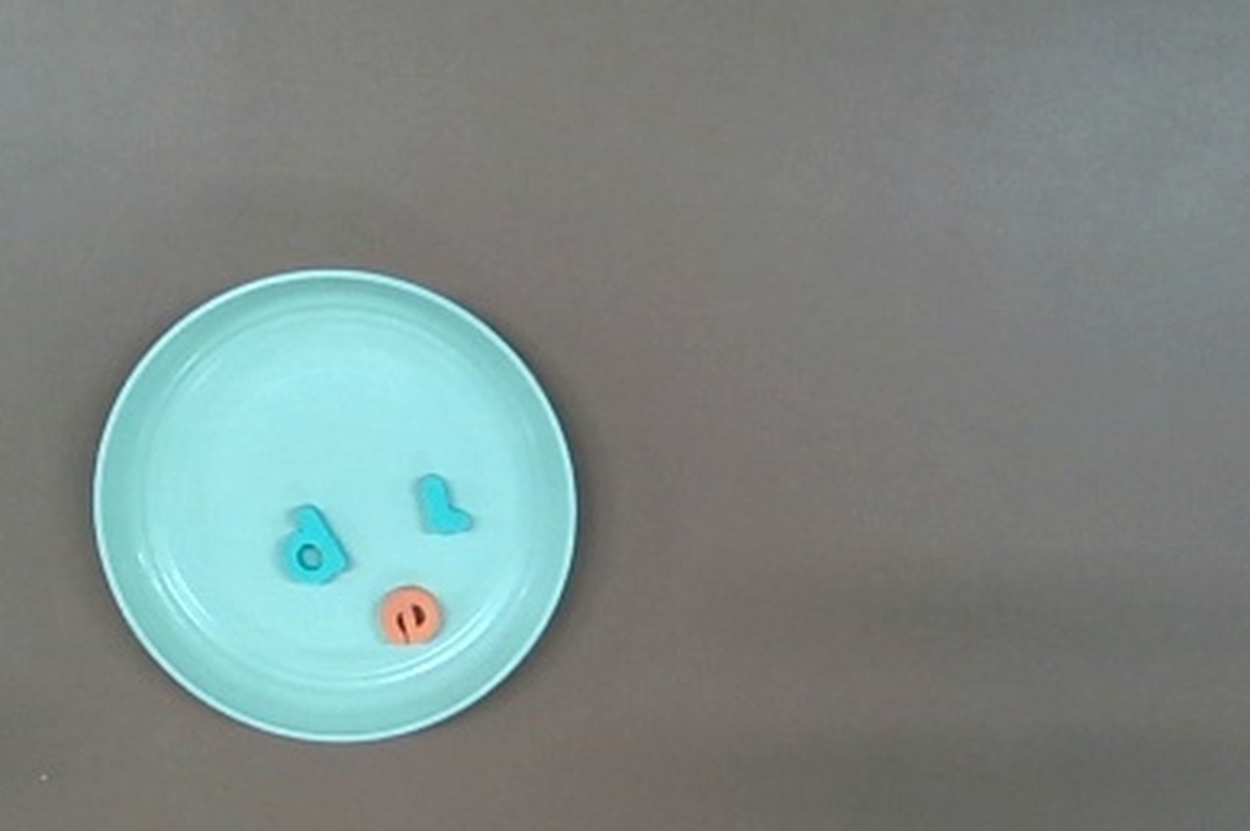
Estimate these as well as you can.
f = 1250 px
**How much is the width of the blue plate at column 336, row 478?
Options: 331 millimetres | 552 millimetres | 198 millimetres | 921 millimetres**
198 millimetres

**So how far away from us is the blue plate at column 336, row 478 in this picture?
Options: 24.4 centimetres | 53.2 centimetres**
53.2 centimetres

